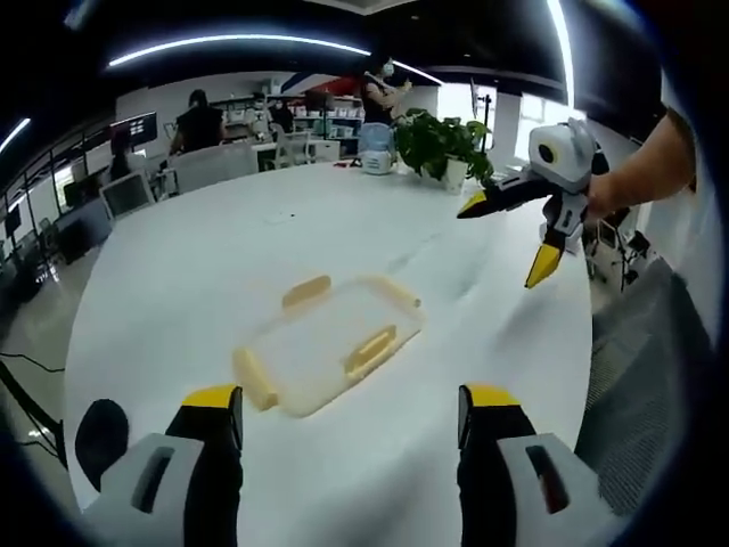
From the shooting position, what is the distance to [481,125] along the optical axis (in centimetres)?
65.5

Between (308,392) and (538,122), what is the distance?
20.631 feet

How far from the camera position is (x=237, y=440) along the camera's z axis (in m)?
0.07

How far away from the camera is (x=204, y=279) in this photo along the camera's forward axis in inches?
11.75

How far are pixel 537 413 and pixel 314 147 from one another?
127.23 inches

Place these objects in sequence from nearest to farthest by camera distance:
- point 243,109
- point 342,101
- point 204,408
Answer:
point 204,408 < point 243,109 < point 342,101

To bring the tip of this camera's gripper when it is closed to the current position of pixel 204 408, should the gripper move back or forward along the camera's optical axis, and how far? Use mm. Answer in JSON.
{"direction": "back", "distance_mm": 53}

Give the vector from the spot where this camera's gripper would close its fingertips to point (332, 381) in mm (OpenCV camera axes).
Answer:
(-21, 40, 68)

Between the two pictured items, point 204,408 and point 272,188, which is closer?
point 204,408

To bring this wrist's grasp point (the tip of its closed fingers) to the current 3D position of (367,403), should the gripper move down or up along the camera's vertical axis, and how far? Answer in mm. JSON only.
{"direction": "down", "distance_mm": 54}

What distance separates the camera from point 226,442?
0.06m

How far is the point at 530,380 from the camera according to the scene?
7.26 inches

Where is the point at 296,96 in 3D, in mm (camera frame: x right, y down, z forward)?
(-1410, -4001, 4147)

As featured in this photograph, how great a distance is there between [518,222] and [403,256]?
1.510ft

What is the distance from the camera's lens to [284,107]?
381.5 cm

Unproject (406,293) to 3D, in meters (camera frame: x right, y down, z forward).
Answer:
(0.055, 0.021, 0.282)

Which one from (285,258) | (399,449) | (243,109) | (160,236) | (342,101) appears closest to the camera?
(399,449)

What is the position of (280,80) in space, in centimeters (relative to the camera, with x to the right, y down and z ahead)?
(-190.8, -470.9, 414.7)

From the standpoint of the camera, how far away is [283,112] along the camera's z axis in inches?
149.19

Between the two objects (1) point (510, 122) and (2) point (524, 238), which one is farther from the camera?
(1) point (510, 122)

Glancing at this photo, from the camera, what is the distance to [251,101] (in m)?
3.78

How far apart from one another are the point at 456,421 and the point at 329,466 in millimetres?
106

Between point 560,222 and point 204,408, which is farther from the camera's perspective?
point 560,222

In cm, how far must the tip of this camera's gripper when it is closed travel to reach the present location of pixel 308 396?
8.4

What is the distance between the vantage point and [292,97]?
4.12 meters

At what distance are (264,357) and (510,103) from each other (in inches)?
253.65

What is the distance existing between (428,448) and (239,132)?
5.53 m
